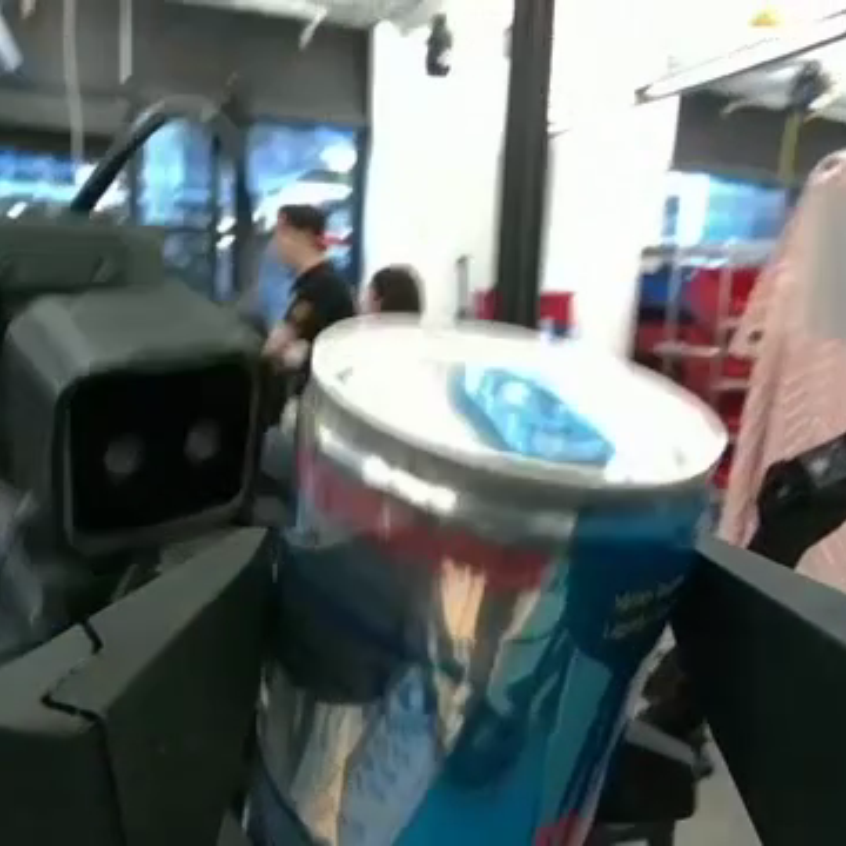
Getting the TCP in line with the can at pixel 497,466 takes 1 millimetre to the right and 24 millimetres up.
